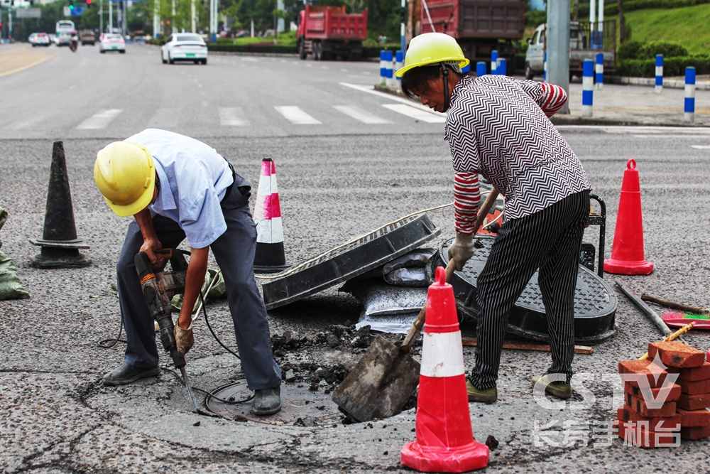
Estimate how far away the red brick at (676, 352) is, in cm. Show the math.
Edge pixels: (648, 354), (704, 354)
True size ≈ 21.8 cm
Size in the image = 704 - 648 = 56 px
Focal length ≈ 780 px
Depth = focal length · true size / size in the image = 780 · 21.8 / 56 = 303.6 cm
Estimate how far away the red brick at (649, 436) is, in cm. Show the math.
Edge pixels: (618, 434), (679, 433)
True size ≈ 24.2 cm
Size in the image = √((679 - 618)² + (434 - 433)²) = 61 px
Depth = focal length · true size / size in the image = 780 · 24.2 / 61 = 309.4 cm
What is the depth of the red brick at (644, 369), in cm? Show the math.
Edge pixels: (618, 365), (676, 369)
True size ≈ 23.0 cm
Size in the image = √((676 - 618)² + (369 - 365)²) = 58 px
Depth = focal length · true size / size in the image = 780 · 23.0 / 58 = 309.3 cm
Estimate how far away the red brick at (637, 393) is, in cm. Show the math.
Edge pixels: (624, 390), (681, 392)
True size ≈ 21.9 cm
Size in the image = √((681 - 624)² + (392 - 390)²) = 57 px
Depth = focal length · true size / size in the image = 780 · 21.9 / 57 = 299.7 cm
